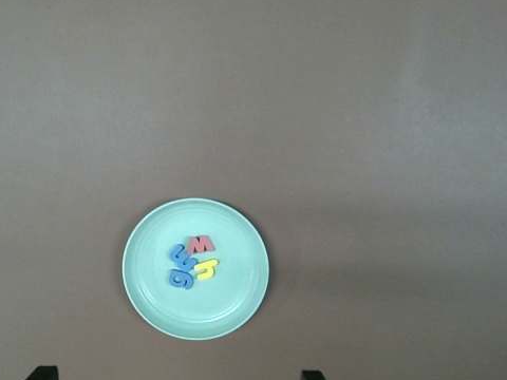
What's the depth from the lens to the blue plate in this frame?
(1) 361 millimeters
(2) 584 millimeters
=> 2
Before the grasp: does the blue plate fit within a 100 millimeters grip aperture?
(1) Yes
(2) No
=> 2
